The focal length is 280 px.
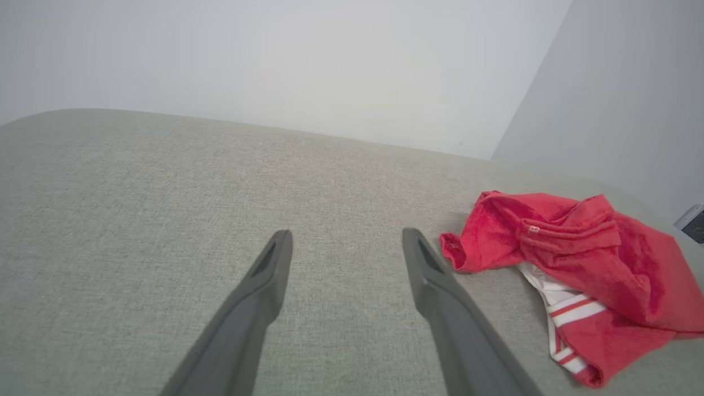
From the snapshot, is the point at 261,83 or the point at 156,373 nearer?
the point at 156,373

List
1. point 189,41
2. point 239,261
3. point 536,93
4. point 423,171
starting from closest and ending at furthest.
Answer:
point 239,261
point 423,171
point 189,41
point 536,93

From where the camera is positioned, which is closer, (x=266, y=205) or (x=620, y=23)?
(x=266, y=205)

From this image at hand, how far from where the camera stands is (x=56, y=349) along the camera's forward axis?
0.148 m

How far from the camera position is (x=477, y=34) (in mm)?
560

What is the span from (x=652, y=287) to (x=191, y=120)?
54.6 cm

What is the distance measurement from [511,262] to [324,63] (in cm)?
50.6

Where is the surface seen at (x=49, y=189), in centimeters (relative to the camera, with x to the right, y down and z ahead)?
(-27.7, -0.7, 23.7)

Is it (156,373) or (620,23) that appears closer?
(156,373)

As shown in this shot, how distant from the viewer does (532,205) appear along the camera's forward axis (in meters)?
0.242

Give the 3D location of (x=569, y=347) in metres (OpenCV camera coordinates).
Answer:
(0.161, 0.111, 0.200)

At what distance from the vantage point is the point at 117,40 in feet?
1.599

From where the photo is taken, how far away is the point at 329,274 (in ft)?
0.714

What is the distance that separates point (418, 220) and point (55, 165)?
1.239 feet

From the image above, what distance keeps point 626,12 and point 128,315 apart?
889 mm

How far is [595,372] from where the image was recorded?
18.7 cm

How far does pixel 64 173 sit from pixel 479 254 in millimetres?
400

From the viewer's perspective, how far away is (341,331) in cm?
18.7

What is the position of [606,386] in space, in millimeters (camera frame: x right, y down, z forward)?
(188, 140, 195)

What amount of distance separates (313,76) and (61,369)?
56.7 centimetres

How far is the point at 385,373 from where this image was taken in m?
0.175

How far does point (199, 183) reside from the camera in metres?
0.275

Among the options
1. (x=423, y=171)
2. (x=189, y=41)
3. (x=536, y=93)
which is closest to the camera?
(x=423, y=171)
